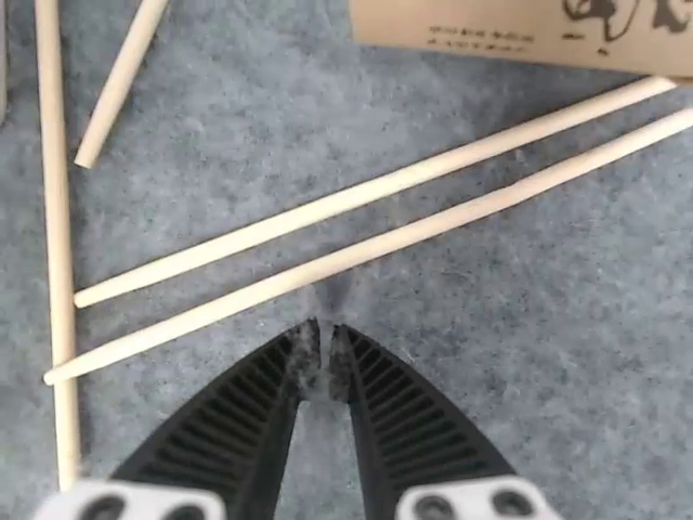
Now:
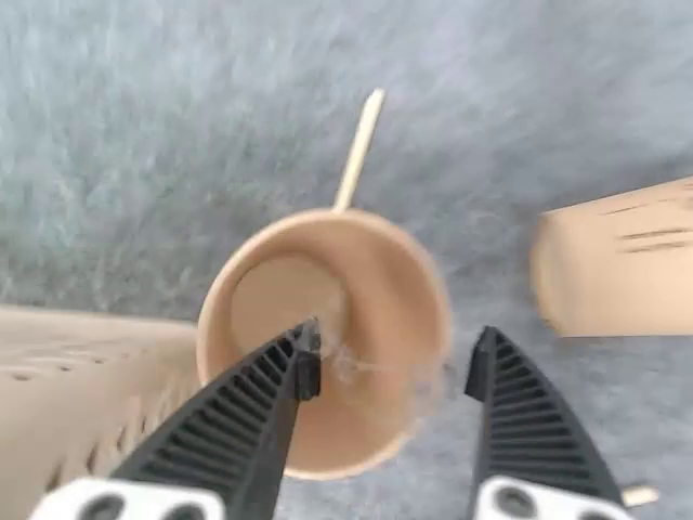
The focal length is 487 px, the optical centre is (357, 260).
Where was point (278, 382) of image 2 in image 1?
on the gripper
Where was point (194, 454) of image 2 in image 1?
on the gripper
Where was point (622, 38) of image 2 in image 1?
out of view
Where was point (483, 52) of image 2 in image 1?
out of view
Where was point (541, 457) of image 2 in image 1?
on the gripper
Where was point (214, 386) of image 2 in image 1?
on the gripper
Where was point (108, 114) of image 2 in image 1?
out of view
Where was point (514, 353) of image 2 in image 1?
on the gripper
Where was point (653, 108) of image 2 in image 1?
out of view
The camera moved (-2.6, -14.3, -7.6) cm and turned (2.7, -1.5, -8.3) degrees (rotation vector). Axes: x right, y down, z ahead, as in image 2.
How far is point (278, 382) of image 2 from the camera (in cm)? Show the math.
Match in image 1: it moves with the camera, so can't triangulate
Estimated depth ~ 11.0 cm
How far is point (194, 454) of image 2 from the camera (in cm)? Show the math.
Match in image 1: it moves with the camera, so can't triangulate
Estimated depth ~ 8.5 cm
